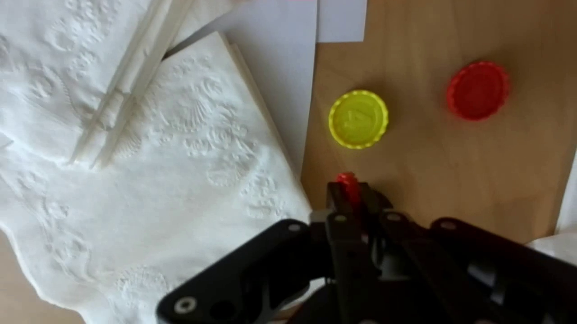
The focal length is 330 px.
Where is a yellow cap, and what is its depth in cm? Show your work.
Location: (359, 113)
Opposite edges: (329, 119), (388, 119)
Size in pixels = 388 - 329 = 59 px
True size ≈ 3.1 cm
Depth = focal length · true size / size in pixels = 330 · 3.1 / 59 = 17.3 cm
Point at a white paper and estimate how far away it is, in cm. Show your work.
Location: (341, 29)
Opposite edges: (318, 21), (365, 21)
Size in pixels = 365 - 318 = 47 px
True size ≈ 2.3 cm
Depth = focal length · true size / size in pixels = 330 · 2.3 / 47 = 16.1 cm
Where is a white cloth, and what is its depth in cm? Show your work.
Location: (117, 230)
Opposite edges: (21, 267), (271, 130)
Size in pixels = √((271 - 21)² + (267 - 130)²) = 285 px
True size ≈ 15.1 cm
Depth = focal length · true size / size in pixels = 330 · 15.1 / 285 = 17.5 cm
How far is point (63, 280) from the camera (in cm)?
18.3
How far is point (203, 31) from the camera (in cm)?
15.9
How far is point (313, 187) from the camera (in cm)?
19.1
